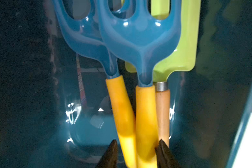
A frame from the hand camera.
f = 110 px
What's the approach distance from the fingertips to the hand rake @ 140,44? 0.03m
